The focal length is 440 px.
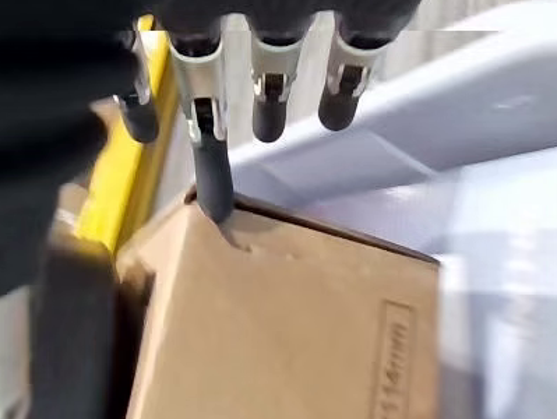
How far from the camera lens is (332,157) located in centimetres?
33.5

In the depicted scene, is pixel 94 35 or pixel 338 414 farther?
pixel 338 414

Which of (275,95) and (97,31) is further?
(275,95)

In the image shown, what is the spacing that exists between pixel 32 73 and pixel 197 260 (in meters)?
0.10

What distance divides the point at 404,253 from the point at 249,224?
61mm

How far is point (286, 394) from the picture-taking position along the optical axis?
15.5 cm

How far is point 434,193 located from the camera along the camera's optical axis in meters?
0.28

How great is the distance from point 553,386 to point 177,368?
150mm

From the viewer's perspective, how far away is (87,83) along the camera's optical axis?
62 millimetres

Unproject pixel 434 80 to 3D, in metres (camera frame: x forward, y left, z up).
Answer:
(0.243, -0.079, 0.067)

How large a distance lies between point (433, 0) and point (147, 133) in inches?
38.17

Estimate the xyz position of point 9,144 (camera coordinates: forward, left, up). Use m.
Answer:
(0.060, 0.040, 0.010)

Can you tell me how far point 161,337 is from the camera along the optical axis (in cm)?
14.4

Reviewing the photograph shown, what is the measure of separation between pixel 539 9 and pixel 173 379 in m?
0.21

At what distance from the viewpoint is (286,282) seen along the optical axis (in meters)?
0.16

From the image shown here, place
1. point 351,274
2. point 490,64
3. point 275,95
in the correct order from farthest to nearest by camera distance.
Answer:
1. point 490,64
2. point 351,274
3. point 275,95

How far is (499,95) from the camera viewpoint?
0.758 ft

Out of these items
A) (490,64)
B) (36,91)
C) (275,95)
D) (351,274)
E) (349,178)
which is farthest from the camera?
(349,178)

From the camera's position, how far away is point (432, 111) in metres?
0.26

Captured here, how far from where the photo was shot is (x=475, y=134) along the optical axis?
25.7cm

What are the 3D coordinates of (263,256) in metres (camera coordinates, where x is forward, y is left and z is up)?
(0.160, 0.006, -0.017)
